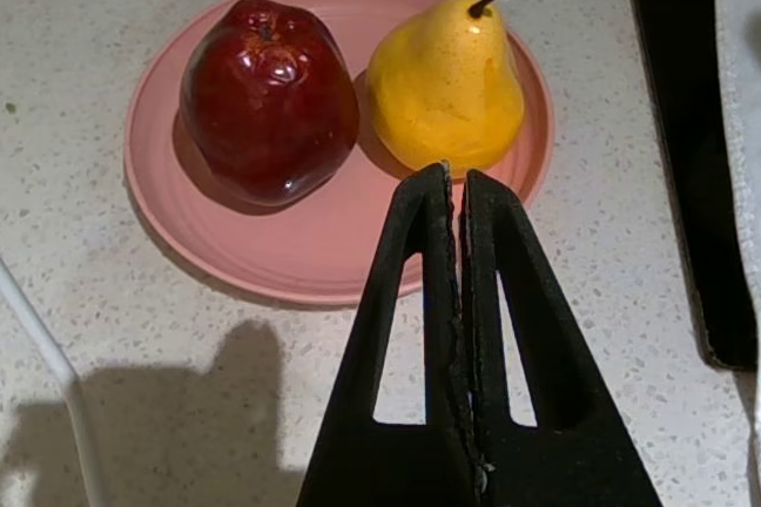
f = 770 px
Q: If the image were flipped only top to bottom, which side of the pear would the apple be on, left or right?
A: left
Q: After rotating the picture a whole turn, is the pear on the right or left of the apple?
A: right
